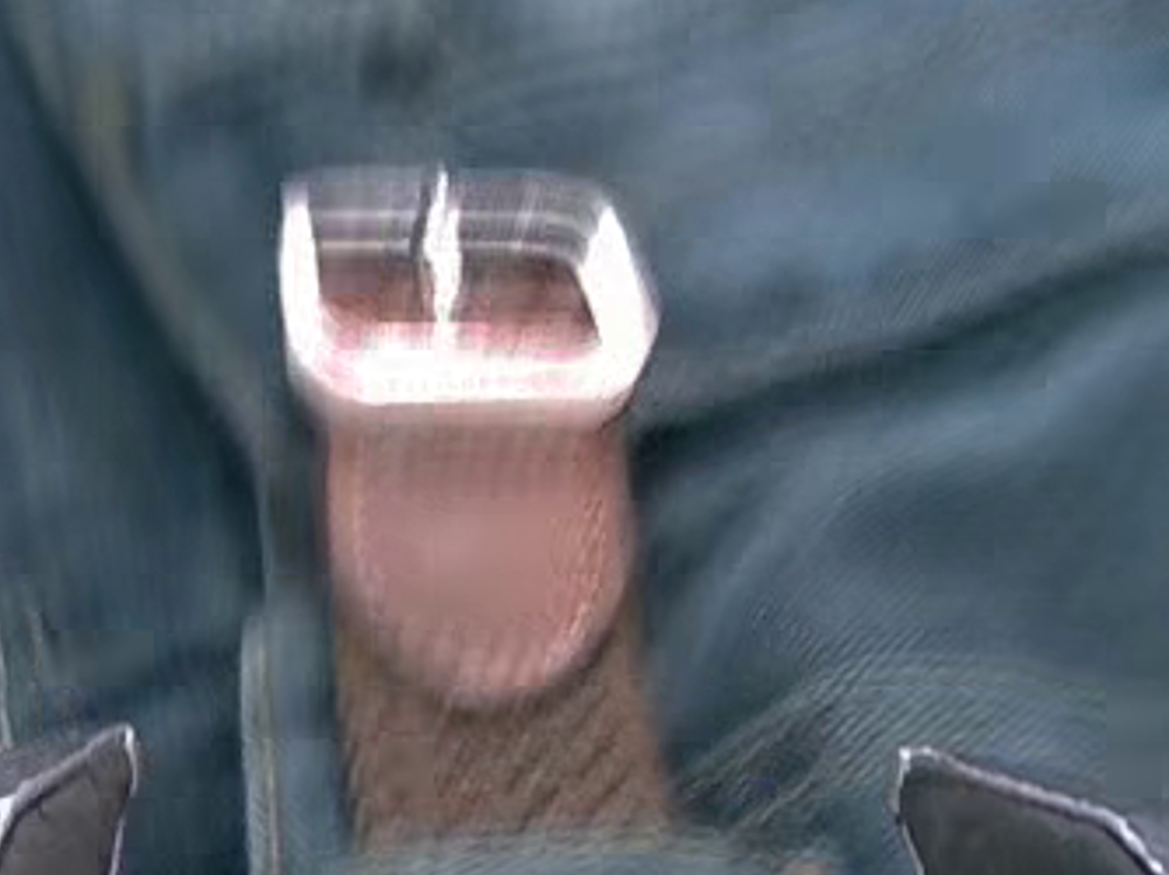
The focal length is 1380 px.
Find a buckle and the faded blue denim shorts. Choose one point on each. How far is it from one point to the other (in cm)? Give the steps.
Buckle: pixel (446, 299), depth ~ 17.3 cm
Faded blue denim shorts: pixel (1076, 148), depth ~ 17.7 cm
Gap across the image ~ 8.5 cm
Depth gap = 17.7 - 17.3 = 0.4 cm
Total distance = sqrt(gap across the image**2 + depth gap**2) = sqrt(8.5**2 + 0.4**2) = 8.5 cm
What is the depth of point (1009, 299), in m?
0.17
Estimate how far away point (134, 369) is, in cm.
18.2
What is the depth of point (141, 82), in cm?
18.7
